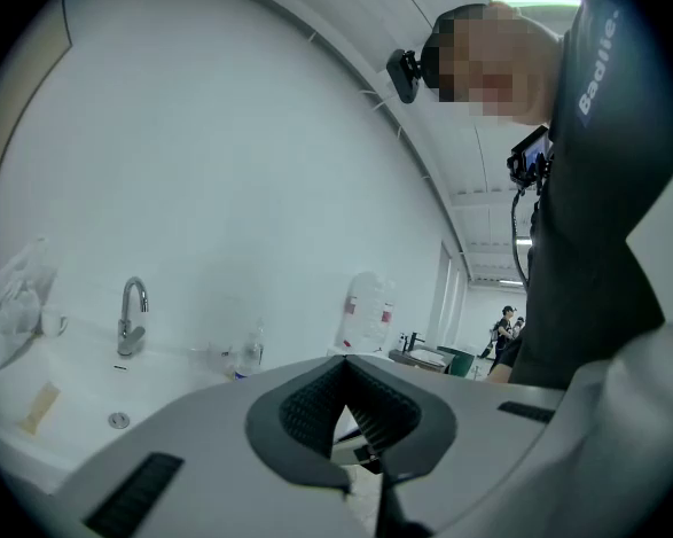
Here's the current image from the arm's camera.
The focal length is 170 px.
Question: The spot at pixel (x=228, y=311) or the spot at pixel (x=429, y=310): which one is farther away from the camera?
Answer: That's the spot at pixel (x=429, y=310).

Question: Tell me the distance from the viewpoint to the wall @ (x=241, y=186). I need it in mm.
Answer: That's 608 mm.

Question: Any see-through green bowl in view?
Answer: no

